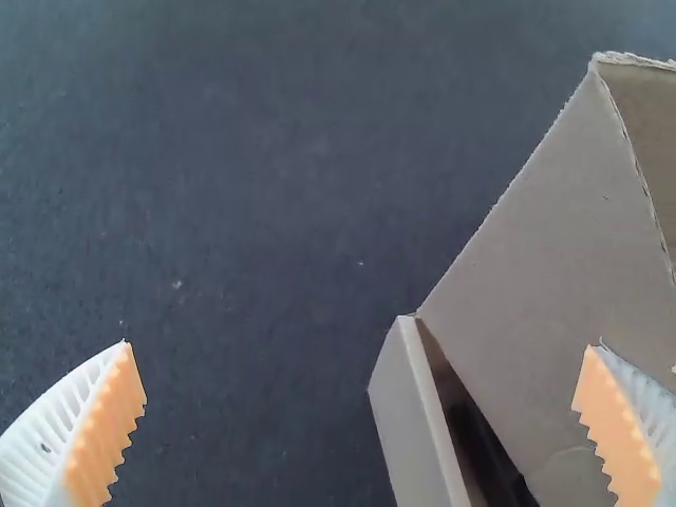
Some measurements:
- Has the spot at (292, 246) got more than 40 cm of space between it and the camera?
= No.
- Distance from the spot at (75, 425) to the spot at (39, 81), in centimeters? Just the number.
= 34.8
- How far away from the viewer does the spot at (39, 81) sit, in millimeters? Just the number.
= 341
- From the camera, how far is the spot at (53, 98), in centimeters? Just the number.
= 33.4
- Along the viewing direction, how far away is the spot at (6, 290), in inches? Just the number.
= 10.4
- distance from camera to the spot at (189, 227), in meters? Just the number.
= 0.299
